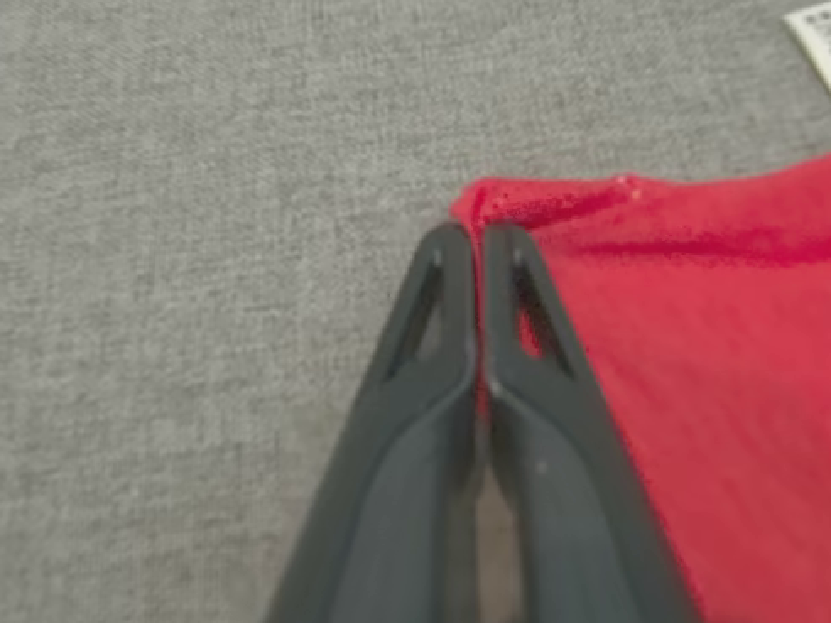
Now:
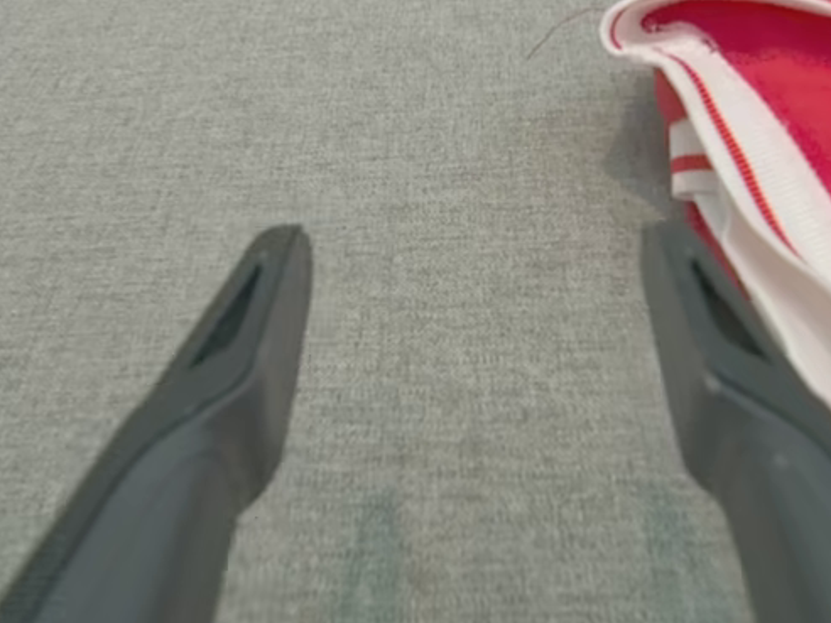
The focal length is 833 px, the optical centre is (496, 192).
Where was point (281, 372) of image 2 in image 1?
moved
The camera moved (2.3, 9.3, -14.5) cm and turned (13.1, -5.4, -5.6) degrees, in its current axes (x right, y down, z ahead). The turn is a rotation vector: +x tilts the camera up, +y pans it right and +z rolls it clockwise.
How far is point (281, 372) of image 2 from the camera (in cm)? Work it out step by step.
In image 1: it moved, so can't triangulate
Estimated depth ≈ 8.8 cm
